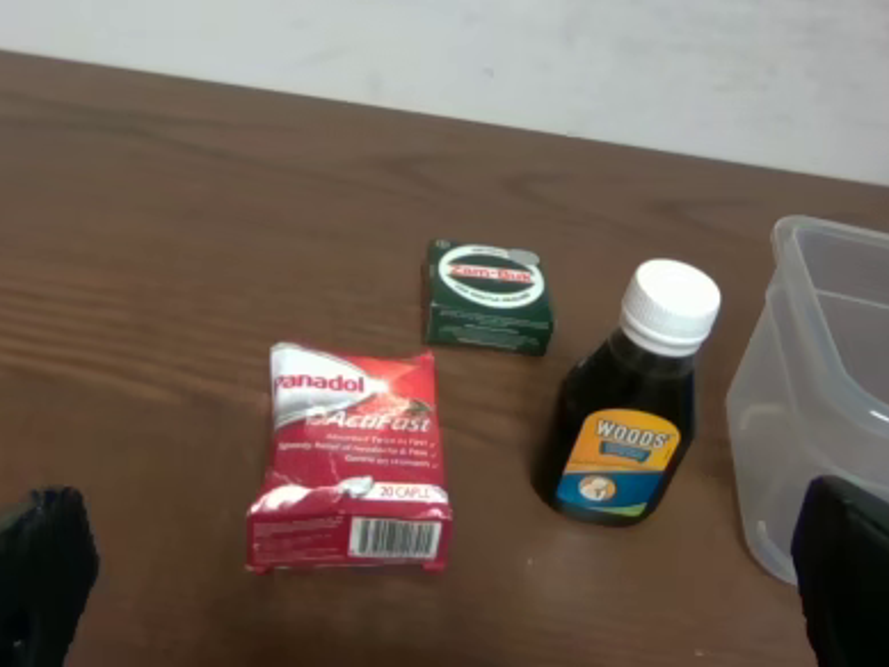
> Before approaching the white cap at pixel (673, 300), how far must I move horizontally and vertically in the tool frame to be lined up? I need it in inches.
right: 3.1 / down: 1.8
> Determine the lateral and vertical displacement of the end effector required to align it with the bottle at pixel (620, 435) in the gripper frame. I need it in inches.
right: 2.8 / down: 4.1
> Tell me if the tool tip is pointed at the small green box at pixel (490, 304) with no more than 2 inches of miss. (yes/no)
no
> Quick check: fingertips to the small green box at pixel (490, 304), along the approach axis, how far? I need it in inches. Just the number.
9.8
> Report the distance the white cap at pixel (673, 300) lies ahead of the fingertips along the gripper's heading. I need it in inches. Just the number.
5.4
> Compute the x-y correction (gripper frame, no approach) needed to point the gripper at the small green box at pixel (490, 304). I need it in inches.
right: 1.2 / down: 4.4
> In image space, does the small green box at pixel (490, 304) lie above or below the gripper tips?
above
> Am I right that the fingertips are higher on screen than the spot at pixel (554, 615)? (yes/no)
yes
